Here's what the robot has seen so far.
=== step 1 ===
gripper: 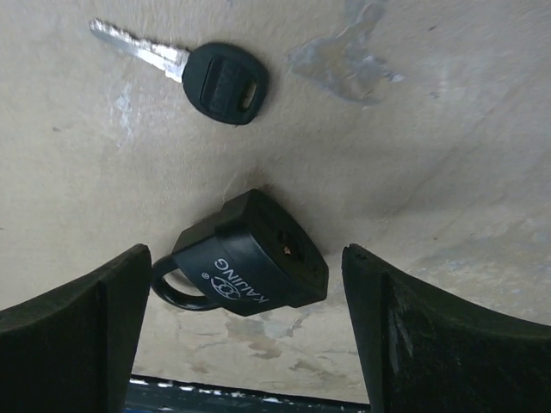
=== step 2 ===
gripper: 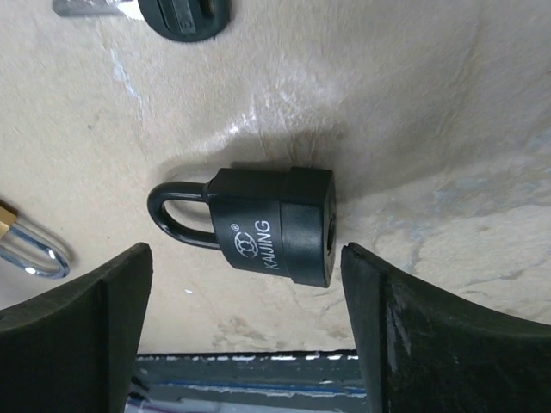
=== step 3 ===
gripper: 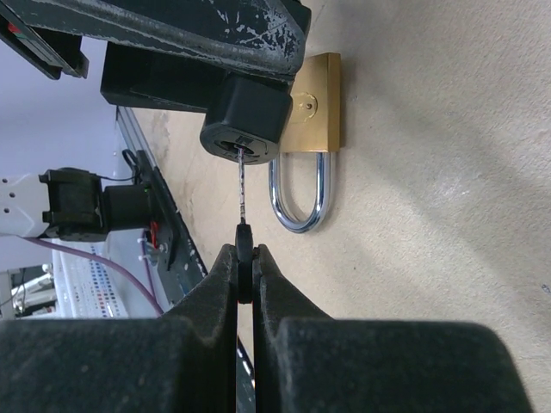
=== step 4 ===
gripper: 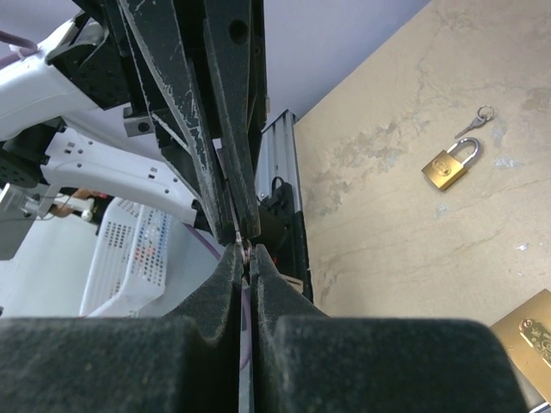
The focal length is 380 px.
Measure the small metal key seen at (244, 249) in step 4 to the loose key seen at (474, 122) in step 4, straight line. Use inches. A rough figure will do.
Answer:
distance from the small metal key seen at (244, 249) in step 4 to the loose key seen at (474, 122) in step 4 is roughly 14 inches
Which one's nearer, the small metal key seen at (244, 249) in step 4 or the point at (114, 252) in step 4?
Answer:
Out of the small metal key seen at (244, 249) in step 4 and the point at (114, 252) in step 4, closest to the camera is the small metal key seen at (244, 249) in step 4.
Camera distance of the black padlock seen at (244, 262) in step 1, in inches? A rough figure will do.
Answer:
Relative to the camera, the black padlock seen at (244, 262) in step 1 sits at a depth of 6 inches.
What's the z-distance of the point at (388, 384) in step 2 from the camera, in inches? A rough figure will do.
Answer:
The camera sees the point at (388, 384) in step 2 at a depth of 4 inches.
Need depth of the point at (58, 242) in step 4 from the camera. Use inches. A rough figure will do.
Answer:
The estimated depth of the point at (58, 242) in step 4 from the camera is 104 inches.
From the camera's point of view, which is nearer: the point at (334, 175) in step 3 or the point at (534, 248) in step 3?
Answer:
Of the point at (334, 175) in step 3 and the point at (534, 248) in step 3, the one in front from the camera's view is the point at (534, 248) in step 3.
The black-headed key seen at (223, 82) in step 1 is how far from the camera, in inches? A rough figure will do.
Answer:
From the lens, the black-headed key seen at (223, 82) in step 1 is about 5 inches away.
